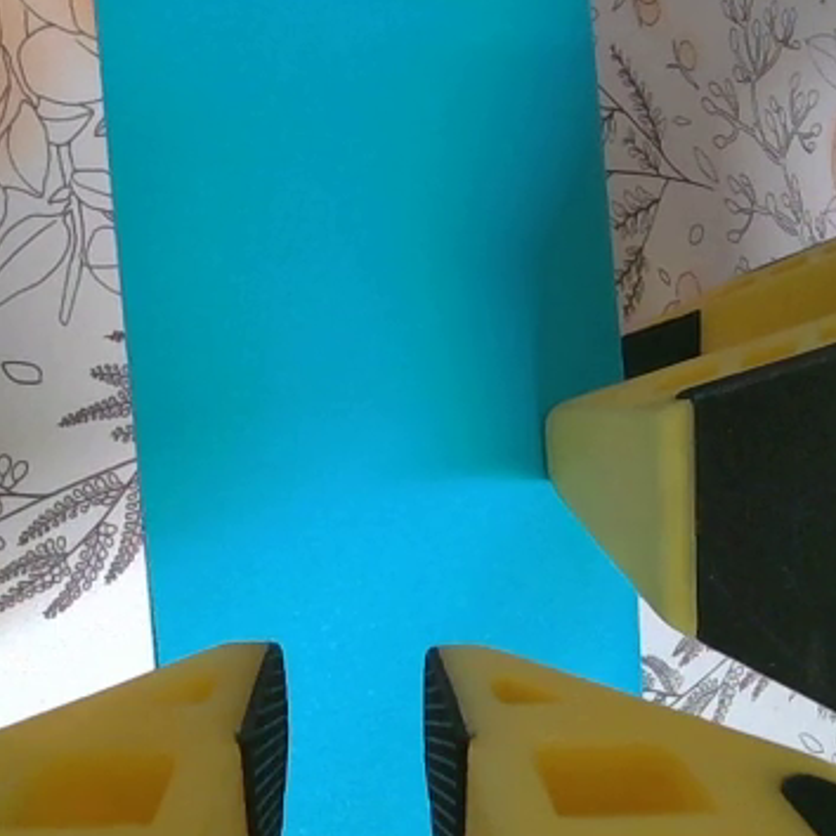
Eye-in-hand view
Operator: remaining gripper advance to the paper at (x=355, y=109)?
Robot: 3.3 inches
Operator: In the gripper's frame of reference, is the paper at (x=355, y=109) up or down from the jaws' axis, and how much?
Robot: 1.6 inches up
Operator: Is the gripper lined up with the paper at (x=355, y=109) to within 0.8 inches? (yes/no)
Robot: No
